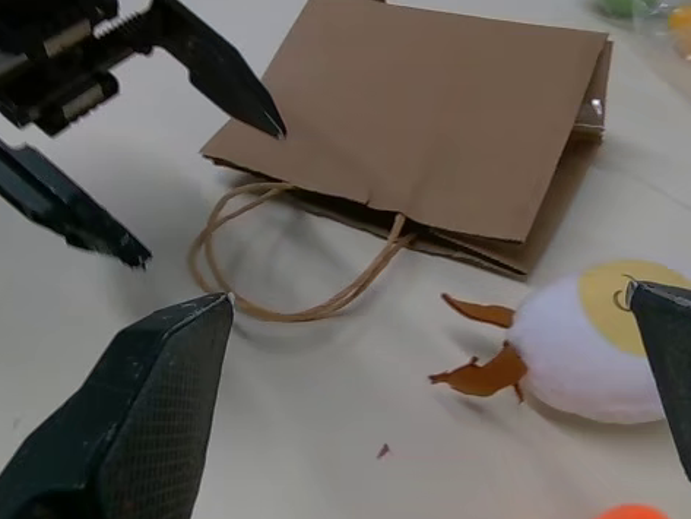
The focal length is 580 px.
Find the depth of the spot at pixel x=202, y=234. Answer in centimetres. 32.1 cm
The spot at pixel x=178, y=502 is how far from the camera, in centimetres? 7.7 cm
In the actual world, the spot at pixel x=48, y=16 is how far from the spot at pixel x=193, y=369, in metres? 0.167 m
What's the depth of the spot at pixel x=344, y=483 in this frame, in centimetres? 21.7 cm
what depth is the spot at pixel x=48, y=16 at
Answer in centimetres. 19.5 cm
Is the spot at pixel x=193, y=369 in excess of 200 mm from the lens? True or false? false
